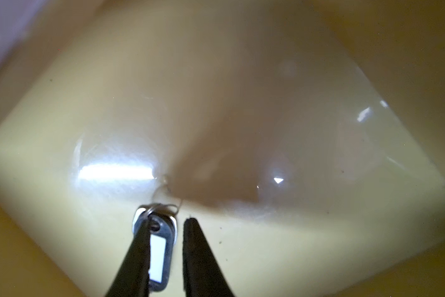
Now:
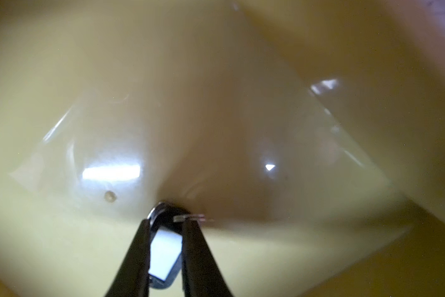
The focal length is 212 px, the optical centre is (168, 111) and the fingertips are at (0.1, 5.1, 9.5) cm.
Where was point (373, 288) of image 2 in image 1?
[423, 286]
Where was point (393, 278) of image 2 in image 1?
out of view
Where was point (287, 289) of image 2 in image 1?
[328, 281]
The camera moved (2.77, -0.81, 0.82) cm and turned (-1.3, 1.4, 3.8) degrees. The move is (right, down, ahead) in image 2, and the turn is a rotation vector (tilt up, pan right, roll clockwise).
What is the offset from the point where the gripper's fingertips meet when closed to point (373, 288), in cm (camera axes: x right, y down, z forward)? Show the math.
Match in image 1: (423, 286)
Lens distortion: small
Without the rotation = (423, 286) rotated by (1.3, -1.4, -3.8) degrees = (417, 257)
Shift in x = 417 − 373 = 44 px
Pixels from centre = 417 − 168 = 249 px
Depth = (focal length × move right − pixels from centre × move ahead) ÷ shift = (212 × 2.77 − 249 × 0.82) ÷ 44 = (587.24 − 204.18) ÷ 44 = 383.06 ÷ 44 = 8.7 cm
Right of the camera ≈ 8.4 cm
Down from the camera ≈ 6.8 cm
Offset = (right, down, depth) − fingertips = (8.4, 6.8, 8.7) − (0.1, 5.1, 9.5) = (8.3, 1.7, -0.8) cm
Between the fingers? no
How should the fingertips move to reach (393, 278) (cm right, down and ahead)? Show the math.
Match in image 1: out of view, so can't triangulate
Estimated depth ≈ 8.6 cm
Right of the camera ≈ 9.2 cm
Down from the camera ≈ 6.4 cm
Offset = (right, down, depth) − fingertips = (9.2, 6.4, 8.6) − (0.1, 5.1, 9.5) = (9.1, 1.3, -0.9) cm
Between the fingers? no
